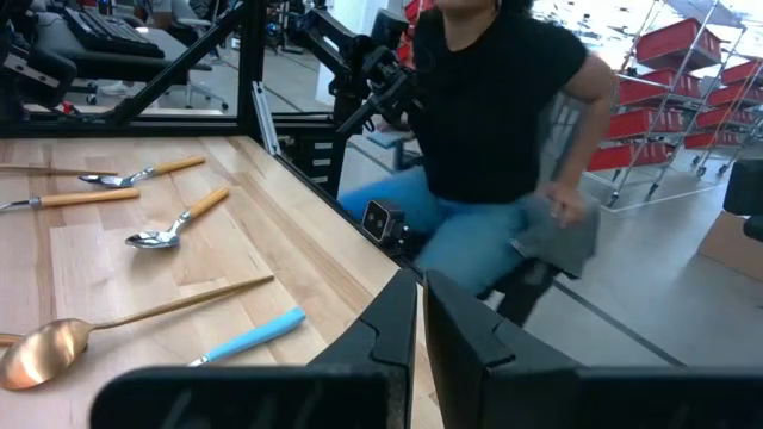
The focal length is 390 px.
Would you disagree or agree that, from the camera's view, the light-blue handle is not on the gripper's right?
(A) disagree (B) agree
B
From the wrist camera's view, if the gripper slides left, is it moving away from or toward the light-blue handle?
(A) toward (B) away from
A
